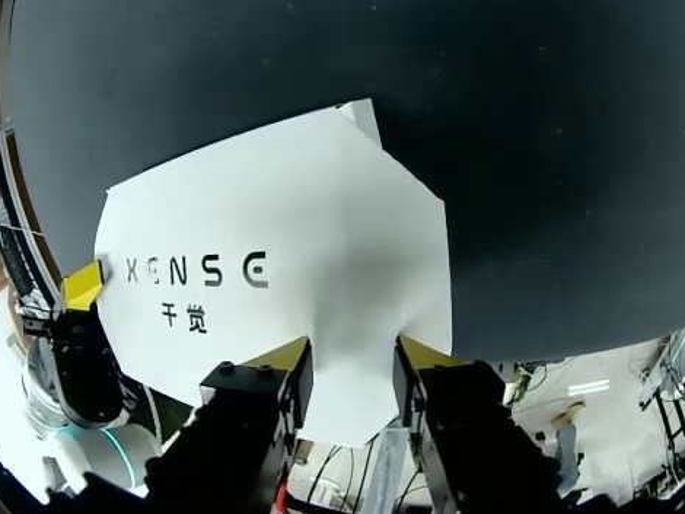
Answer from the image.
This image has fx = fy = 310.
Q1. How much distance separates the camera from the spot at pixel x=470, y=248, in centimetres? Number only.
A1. 16.3

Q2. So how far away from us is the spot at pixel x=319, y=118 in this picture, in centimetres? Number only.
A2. 11.3

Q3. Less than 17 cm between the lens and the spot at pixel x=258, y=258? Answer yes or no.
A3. Yes.

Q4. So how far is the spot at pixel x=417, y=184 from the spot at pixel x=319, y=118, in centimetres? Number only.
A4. 4.7

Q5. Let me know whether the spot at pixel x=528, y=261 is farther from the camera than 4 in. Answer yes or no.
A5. Yes.

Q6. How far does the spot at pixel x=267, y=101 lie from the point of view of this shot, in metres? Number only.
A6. 0.155

